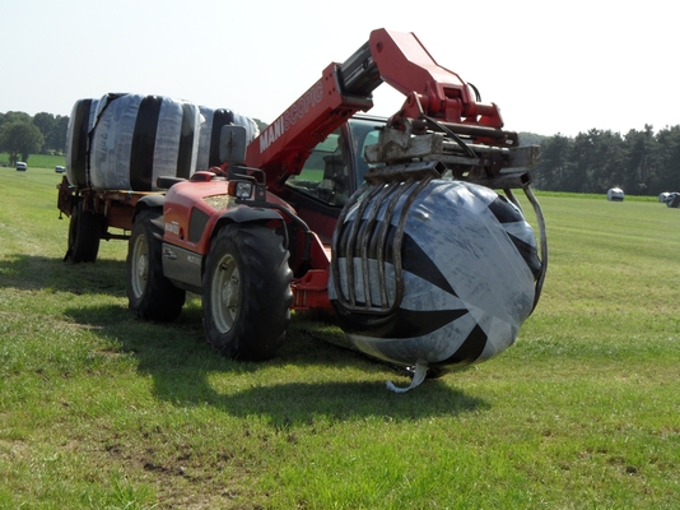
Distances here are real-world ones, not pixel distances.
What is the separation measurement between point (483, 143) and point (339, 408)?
2.48m

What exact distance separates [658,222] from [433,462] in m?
42.7

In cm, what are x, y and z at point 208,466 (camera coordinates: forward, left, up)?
(484, 72, -115)

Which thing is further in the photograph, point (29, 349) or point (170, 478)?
point (29, 349)

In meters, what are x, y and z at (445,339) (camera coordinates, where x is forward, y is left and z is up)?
(6.29, -0.75, -0.60)

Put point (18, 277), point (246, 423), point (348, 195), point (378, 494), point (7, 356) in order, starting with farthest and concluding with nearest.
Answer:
point (18, 277)
point (348, 195)
point (7, 356)
point (246, 423)
point (378, 494)

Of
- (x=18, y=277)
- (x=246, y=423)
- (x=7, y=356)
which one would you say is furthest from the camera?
(x=18, y=277)

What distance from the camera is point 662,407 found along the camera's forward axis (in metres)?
6.54

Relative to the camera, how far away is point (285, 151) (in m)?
9.37

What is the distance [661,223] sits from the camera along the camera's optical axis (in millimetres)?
43449

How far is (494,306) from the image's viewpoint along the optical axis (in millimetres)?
6328

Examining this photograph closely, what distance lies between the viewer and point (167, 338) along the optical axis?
862 centimetres

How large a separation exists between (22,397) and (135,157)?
7577 mm

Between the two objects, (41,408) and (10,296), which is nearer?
(41,408)

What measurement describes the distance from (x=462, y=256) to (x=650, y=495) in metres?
2.15

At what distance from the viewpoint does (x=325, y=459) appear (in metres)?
4.90

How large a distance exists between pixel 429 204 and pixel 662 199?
245ft

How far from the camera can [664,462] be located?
203 inches

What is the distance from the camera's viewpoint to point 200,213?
8.60 m

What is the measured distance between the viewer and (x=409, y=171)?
658cm

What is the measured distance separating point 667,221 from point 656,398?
42.1m

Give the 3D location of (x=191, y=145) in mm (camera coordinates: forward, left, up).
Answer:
(13281, 2226, 1634)

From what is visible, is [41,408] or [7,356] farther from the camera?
[7,356]
